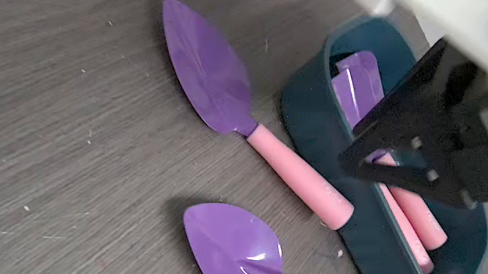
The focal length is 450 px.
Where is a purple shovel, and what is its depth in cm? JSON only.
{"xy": [214, 81], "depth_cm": 34.7}
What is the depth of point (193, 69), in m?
0.337
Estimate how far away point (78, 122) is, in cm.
28.2
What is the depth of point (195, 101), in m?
0.333
